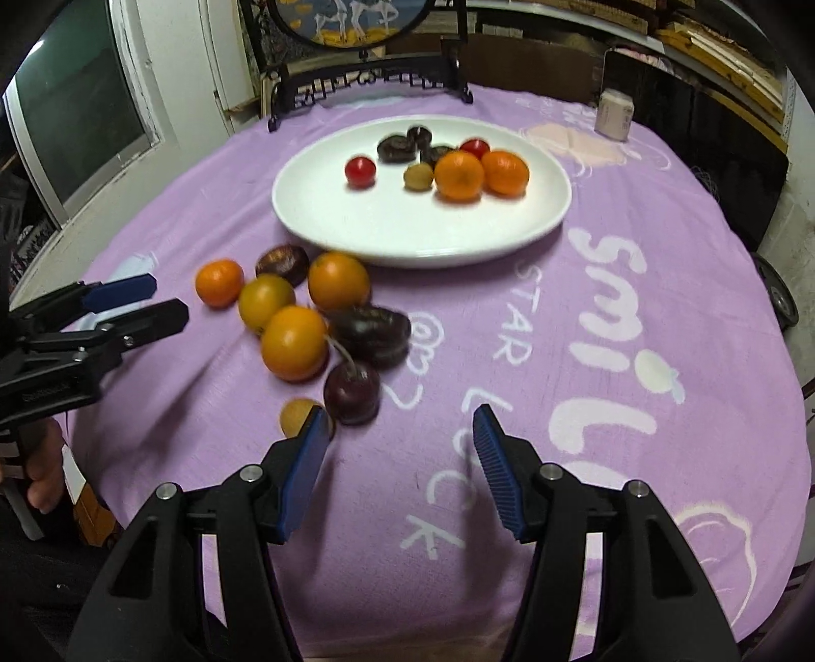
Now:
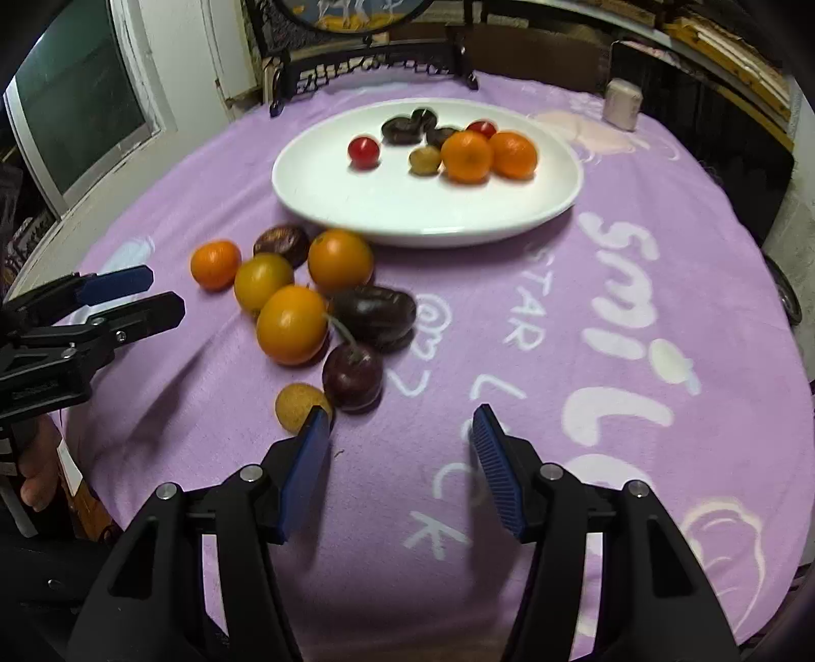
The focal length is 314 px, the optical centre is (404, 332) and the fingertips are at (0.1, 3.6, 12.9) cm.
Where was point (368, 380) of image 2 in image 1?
[366, 394]
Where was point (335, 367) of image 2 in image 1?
[335, 383]
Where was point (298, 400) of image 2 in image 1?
[301, 412]
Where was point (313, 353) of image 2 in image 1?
[314, 370]
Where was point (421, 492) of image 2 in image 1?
[416, 497]
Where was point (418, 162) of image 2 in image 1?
[413, 181]
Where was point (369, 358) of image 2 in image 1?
[366, 374]
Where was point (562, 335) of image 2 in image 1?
[549, 350]
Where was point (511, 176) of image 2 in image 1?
[502, 194]
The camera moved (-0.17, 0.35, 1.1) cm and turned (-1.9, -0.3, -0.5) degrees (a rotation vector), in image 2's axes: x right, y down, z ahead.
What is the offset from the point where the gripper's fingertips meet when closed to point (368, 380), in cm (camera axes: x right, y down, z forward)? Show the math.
In image 1: (366, 394)
Lens distortion: small
Without the rotation = (366, 394) rotated by (1.9, 0.3, 0.5) degrees = (367, 383)
Parallax in y = 383 - 380 = 3 px, too small to triangulate
Depth by eye: about 13.0 cm
Right of the camera = (x - centre x) * depth / focal length = (368 - 404) * 13.0 / 314 = -1.5 cm
Down from the camera = (y - centre y) * depth / focal length = (380 - 332) * 13.0 / 314 = 2.0 cm
From the fingertips = (right, down, depth) - fingertips = (-1.5, 2.0, 13.0) - (0.1, 3.6, 12.9) = (-1.6, -1.6, 0.1) cm
Between the fingers? maybe
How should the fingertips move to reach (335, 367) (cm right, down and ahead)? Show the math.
In image 1: (335, 383)
Lens distortion: small
Without the rotation = (335, 383) rotated by (1.9, 0.3, 0.5) degrees = (337, 372)
Parallax in y = 372 - 367 = 5 px, too small to triangulate
Depth by eye: about 13.1 cm
Right of the camera = (x - centre x) * depth / focal length = (335 - 404) * 13.1 / 314 = -2.9 cm
Down from the camera = (y - centre y) * depth / focal length = (367 - 332) * 13.1 / 314 = 1.5 cm
From the fingertips = (right, down, depth) - fingertips = (-2.9, 1.5, 13.1) - (0.1, 3.6, 12.9) = (-3.0, -2.1, 0.2) cm
Between the fingers? no
